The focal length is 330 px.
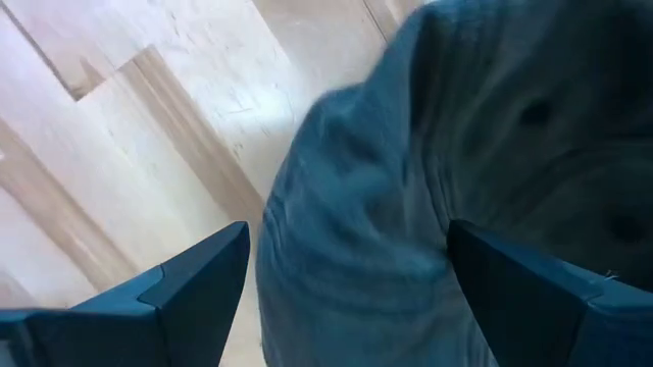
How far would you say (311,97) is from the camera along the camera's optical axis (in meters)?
0.140

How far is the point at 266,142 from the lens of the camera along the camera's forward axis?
0.145 meters

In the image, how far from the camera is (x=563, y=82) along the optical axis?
0.429ft

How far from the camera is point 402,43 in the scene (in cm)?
12.7

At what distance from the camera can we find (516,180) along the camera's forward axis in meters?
0.142

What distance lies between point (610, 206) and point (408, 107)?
0.314ft

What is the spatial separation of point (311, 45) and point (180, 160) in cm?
7.6

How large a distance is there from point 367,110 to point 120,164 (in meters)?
0.113

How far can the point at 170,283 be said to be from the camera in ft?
0.212

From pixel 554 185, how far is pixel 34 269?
247 millimetres

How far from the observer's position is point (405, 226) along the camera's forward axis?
0.127 m

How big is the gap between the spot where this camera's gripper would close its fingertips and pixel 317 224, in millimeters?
22

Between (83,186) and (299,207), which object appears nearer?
(299,207)

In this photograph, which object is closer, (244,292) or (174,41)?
(174,41)

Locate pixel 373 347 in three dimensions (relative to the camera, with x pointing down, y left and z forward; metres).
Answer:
(0.065, -0.019, 0.132)

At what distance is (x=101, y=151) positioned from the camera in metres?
0.148

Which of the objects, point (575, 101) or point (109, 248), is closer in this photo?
point (575, 101)

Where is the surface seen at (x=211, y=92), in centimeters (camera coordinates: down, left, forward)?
(-3.9, 4.9, 14.1)

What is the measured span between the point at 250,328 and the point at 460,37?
162 millimetres

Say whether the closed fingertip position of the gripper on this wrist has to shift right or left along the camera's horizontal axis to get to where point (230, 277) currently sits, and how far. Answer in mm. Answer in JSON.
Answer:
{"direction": "left", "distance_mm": 36}

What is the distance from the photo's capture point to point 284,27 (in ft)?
0.438

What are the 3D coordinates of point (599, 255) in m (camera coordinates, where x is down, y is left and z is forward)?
(0.030, -0.117, 0.141)

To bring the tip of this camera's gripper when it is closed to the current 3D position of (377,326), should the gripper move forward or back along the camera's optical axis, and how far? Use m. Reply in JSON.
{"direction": "forward", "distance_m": 0.020}

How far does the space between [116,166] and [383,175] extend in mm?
119

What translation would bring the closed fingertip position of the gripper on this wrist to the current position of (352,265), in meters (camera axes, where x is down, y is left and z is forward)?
(0.012, 0.001, 0.014)
